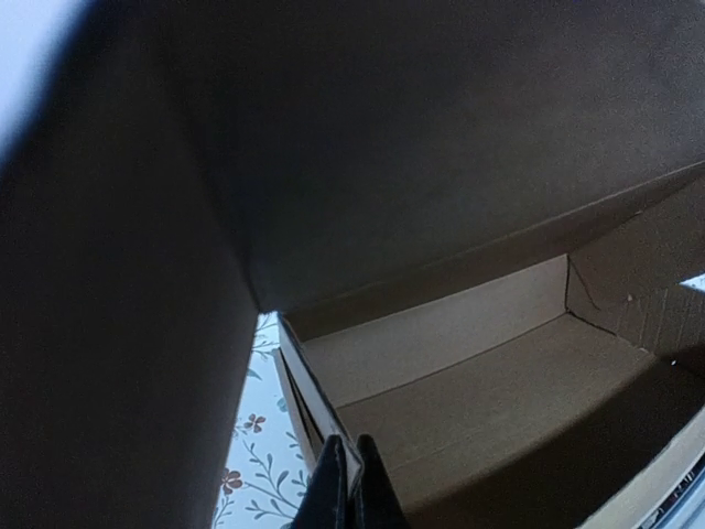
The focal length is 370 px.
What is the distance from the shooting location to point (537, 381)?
22.8 centimetres

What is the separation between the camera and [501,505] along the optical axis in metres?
0.157

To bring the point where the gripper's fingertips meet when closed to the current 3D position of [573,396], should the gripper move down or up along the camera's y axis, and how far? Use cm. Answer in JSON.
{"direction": "down", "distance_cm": 4.0}

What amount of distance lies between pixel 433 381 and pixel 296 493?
11.9 centimetres

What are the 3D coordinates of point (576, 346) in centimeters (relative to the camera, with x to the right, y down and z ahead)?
(17.4, 6.7, 24.6)

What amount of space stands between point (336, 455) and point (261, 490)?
170 millimetres

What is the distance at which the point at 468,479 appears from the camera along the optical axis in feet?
0.582

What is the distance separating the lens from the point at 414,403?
0.764 ft

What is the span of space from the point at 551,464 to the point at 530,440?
0.071 feet

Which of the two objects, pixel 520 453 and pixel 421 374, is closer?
pixel 520 453

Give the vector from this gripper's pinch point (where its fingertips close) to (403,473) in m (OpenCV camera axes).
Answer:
(0.031, 0.069, 0.096)

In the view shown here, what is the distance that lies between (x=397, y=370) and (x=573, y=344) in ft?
0.460

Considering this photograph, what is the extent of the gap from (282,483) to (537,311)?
226mm

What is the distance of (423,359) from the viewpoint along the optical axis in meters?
0.251

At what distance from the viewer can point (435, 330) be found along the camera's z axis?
0.249 meters

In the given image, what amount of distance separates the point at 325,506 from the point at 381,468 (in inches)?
0.70

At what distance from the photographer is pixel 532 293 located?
0.268 meters

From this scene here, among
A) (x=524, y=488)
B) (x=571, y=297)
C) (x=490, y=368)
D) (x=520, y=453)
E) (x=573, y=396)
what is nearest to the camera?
(x=524, y=488)

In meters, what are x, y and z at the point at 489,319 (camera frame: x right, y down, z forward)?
(0.103, 0.044, 0.259)

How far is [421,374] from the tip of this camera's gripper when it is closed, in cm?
17.1

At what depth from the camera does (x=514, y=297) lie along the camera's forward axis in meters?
0.263

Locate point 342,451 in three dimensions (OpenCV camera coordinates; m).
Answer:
(-0.002, 0.047, 0.083)

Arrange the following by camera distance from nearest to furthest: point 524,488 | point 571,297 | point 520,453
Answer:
point 524,488 → point 520,453 → point 571,297

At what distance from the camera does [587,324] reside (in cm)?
26.2

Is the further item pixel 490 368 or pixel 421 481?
pixel 490 368

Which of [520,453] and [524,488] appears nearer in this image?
[524,488]
